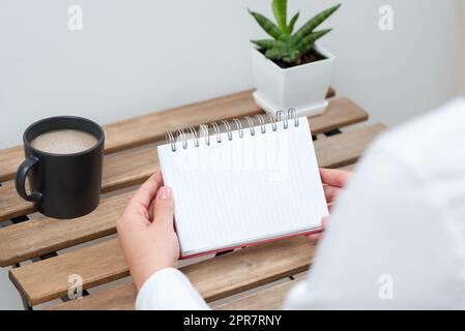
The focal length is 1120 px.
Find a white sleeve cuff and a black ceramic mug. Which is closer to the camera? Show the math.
White sleeve cuff: at (169, 293), depth ~ 103.8 cm
Black ceramic mug: at (62, 171), depth ~ 117.1 cm
Depths: 103.8 < 117.1
Closer to the camera: white sleeve cuff
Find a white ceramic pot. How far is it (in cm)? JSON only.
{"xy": [292, 84], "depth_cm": 137.5}
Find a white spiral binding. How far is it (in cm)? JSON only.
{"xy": [229, 128], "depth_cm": 119.1}
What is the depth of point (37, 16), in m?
1.32
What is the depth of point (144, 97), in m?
1.46
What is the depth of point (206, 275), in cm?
115.3
